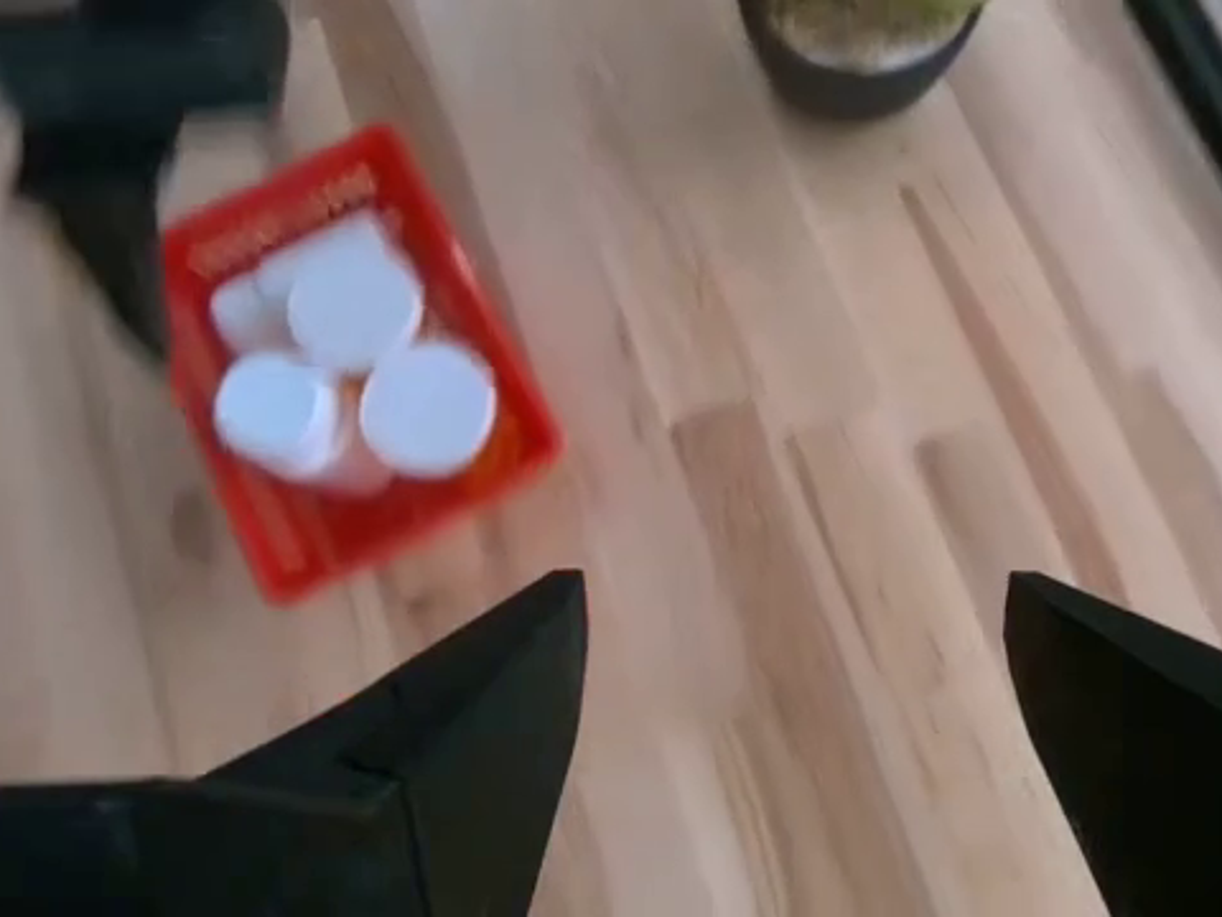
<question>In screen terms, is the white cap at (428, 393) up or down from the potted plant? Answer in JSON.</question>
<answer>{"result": "down"}</answer>
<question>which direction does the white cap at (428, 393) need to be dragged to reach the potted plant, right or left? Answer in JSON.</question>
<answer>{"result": "right"}</answer>
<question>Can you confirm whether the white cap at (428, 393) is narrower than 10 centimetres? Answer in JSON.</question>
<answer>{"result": true}</answer>
